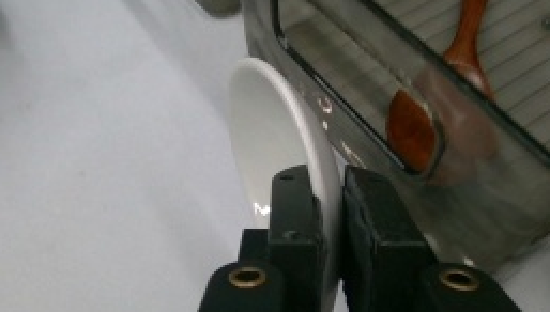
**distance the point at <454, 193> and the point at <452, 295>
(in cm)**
7.3cm

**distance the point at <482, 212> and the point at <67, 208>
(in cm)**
15.0cm

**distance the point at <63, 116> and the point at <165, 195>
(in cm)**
6.8cm

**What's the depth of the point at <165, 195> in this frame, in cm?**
18.3cm

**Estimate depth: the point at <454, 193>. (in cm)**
13.1cm

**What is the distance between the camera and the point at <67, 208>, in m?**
0.183m

